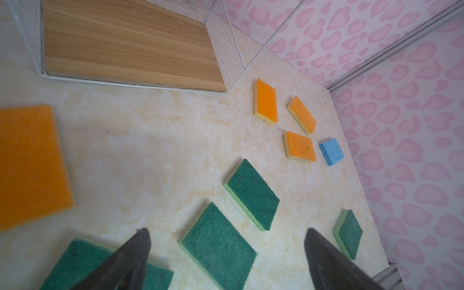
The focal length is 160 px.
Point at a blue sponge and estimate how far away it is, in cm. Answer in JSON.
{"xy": [331, 149], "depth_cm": 57.0}
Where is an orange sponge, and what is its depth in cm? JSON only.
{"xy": [36, 194], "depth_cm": 16.2}
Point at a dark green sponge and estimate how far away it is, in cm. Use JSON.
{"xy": [83, 257], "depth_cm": 16.3}
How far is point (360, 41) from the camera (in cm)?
64.0
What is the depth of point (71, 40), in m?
0.232
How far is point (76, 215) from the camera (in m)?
0.185
